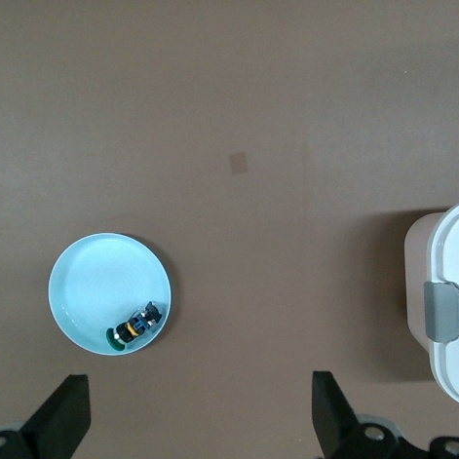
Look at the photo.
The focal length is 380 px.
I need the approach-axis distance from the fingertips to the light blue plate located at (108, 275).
Around 16 in forward.
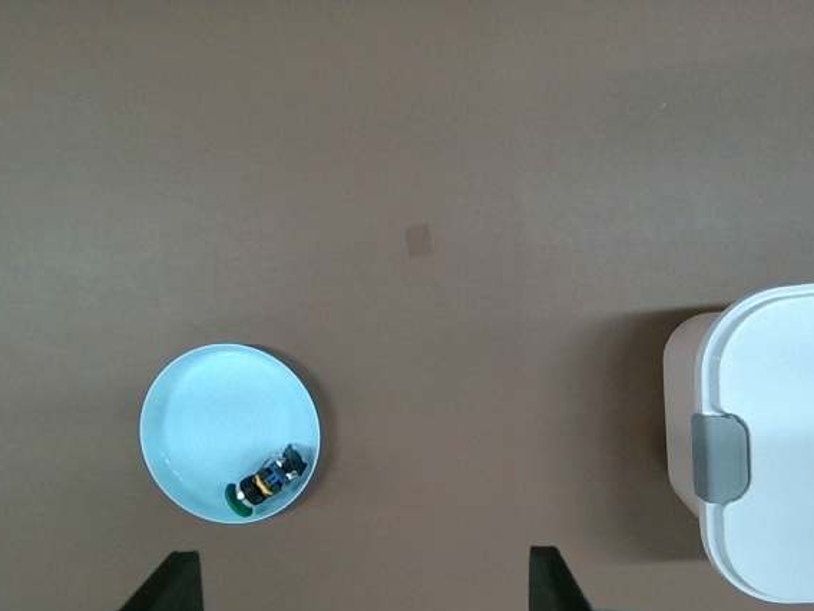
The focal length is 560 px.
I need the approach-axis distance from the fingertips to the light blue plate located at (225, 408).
Around 16 in forward.
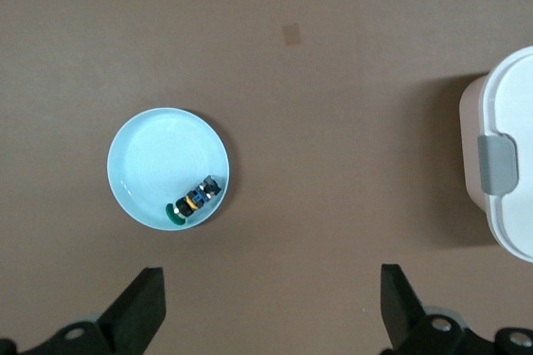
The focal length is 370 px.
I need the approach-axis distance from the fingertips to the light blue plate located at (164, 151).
Around 16 in forward.
